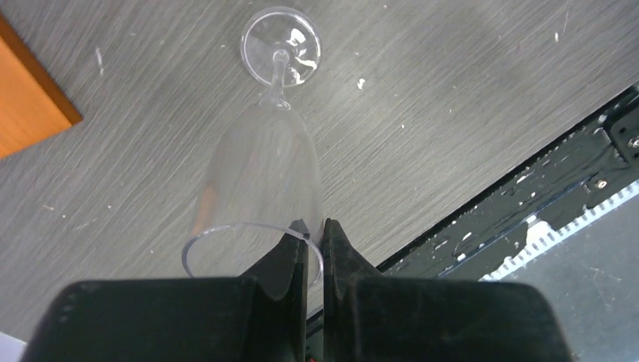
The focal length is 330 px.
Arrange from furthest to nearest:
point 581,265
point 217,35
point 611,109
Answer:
point 581,265
point 611,109
point 217,35

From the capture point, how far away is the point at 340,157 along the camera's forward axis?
34.8 centimetres

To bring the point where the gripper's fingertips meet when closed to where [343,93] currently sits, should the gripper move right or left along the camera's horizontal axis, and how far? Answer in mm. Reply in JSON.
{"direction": "right", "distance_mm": 27}

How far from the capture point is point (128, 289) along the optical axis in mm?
33

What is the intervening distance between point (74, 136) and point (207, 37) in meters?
0.173

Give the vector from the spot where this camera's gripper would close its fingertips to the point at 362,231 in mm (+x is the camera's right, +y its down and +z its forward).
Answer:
(56, 42, 247)

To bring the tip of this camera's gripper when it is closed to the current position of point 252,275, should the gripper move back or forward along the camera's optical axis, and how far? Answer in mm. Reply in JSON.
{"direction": "back", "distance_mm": 70}

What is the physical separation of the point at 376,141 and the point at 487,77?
12.3cm

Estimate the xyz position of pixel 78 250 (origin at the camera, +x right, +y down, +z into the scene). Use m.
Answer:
(-0.293, 0.083, 0.392)

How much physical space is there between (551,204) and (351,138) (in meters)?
0.258

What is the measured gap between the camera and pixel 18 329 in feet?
1.482

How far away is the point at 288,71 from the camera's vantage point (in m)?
0.297

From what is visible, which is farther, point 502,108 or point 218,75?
point 502,108

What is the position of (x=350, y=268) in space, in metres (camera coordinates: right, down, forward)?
(0.008, 0.023, 0.085)

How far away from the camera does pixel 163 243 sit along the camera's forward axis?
39.3cm

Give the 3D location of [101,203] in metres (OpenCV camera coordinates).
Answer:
(-0.245, 0.024, 0.363)

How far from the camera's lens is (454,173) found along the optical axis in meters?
0.364

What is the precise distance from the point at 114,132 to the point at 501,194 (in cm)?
42.7

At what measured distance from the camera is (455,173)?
36.3cm

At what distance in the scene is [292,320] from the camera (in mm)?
76

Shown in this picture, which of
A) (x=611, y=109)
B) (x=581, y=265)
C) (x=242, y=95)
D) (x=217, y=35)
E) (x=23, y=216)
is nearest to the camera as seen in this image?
(x=217, y=35)

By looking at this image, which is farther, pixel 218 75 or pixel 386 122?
pixel 386 122

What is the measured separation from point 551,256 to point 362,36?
0.377 m

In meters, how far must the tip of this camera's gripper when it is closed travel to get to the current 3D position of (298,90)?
0.196

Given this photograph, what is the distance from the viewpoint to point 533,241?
1.350 feet

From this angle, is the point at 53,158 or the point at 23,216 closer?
the point at 53,158

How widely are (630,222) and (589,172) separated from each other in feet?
0.365
